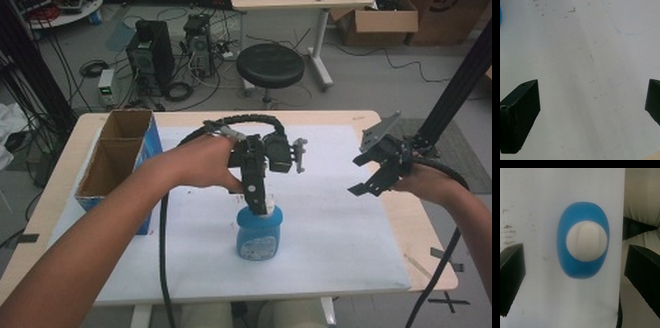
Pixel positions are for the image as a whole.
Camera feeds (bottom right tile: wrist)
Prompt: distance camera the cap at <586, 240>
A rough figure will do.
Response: That's 4 in.

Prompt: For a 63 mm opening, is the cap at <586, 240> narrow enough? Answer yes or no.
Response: Yes.

